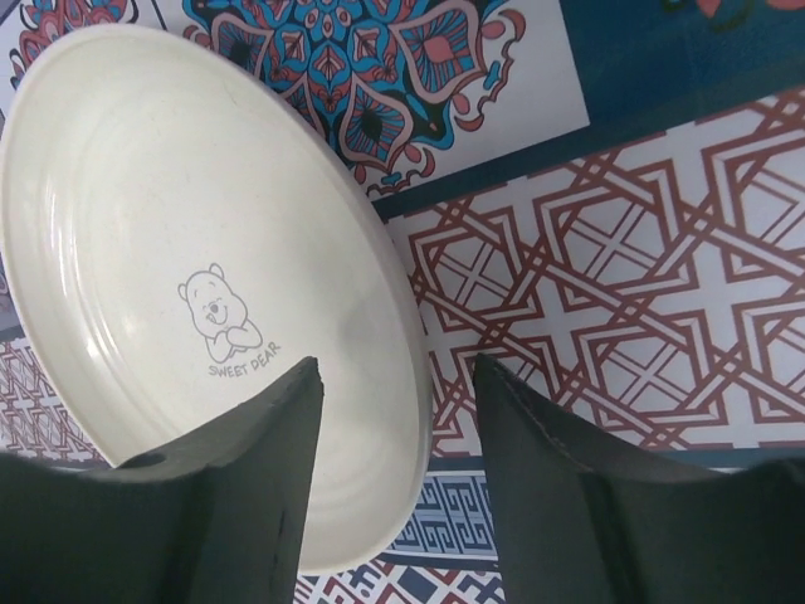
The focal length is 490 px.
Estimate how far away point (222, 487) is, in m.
0.066
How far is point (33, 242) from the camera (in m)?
0.202
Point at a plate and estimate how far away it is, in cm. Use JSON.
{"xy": [194, 246], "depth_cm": 18.0}
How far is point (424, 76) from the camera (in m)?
0.128
